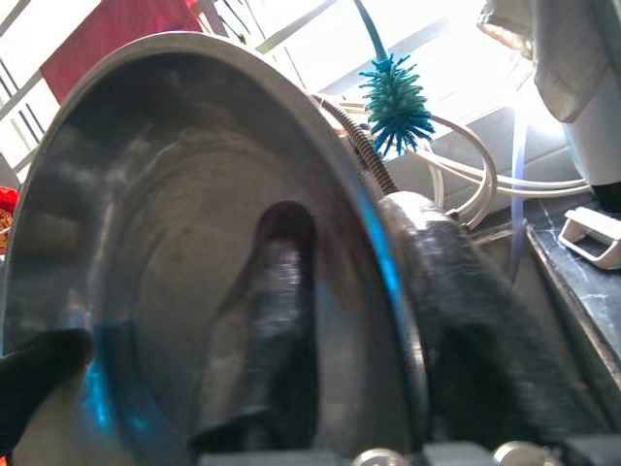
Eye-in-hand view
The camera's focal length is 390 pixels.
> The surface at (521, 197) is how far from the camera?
42 cm.
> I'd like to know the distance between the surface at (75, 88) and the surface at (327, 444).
15 cm.
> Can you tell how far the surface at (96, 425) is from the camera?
17 cm.
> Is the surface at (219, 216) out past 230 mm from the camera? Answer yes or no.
No.
